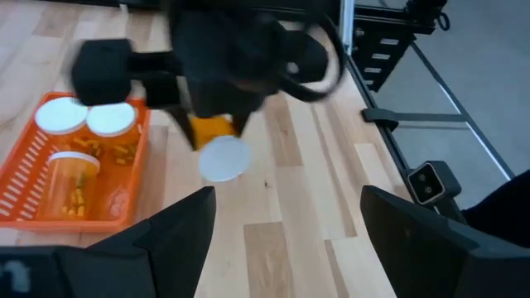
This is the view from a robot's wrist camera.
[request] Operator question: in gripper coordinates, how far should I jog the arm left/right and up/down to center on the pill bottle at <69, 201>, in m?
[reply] left: 0.20 m, then down: 0.08 m
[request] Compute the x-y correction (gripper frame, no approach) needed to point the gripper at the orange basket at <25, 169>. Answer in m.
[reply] left: 0.24 m, then down: 0.05 m
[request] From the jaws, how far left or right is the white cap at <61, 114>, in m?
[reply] left: 0.21 m
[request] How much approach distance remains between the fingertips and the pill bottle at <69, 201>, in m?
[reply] approximately 0.13 m
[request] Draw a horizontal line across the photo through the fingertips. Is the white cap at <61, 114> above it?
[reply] yes
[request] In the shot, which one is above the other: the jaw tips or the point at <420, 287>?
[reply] the jaw tips
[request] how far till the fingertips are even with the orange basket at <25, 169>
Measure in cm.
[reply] approximately 13 cm
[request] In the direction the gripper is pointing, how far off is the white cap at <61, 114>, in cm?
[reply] approximately 16 cm
